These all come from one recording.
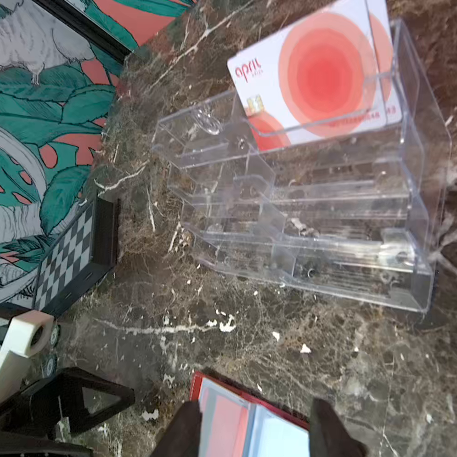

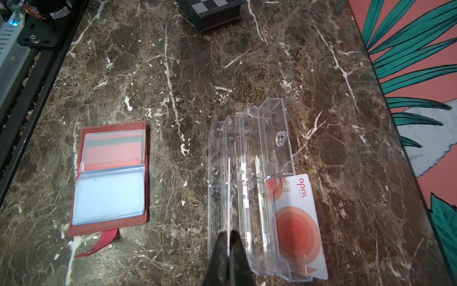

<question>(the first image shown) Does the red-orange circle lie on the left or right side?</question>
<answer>Right</answer>
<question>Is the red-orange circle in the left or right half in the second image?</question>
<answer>Right</answer>
